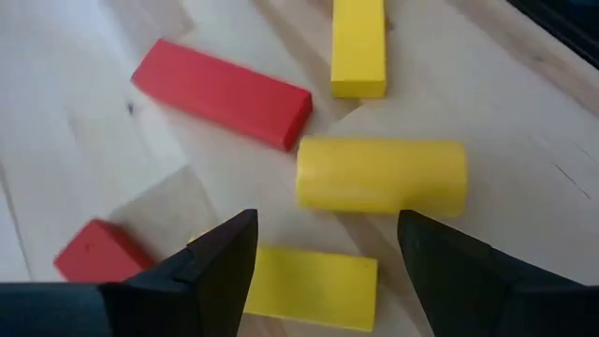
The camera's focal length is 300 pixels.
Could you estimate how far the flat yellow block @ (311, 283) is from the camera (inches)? 4.4 in
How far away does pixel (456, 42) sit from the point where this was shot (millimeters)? 152 mm
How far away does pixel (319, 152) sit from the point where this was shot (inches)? 4.5 in
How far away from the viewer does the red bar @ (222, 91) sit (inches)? 5.6 in
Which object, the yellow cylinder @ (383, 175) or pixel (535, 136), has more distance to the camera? pixel (535, 136)
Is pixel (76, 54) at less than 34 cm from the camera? yes
